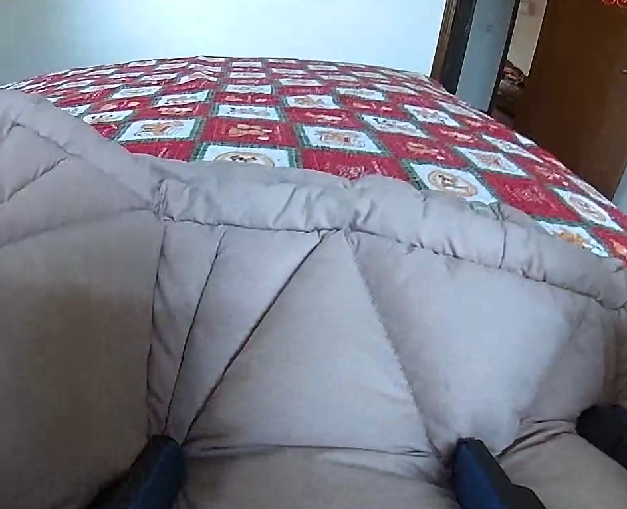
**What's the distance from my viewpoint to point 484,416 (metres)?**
0.11

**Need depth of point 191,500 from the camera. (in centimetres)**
9

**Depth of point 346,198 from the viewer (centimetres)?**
15

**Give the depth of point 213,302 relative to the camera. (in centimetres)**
12

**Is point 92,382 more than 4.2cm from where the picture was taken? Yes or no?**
Yes.

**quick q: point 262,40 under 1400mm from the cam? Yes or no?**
No.

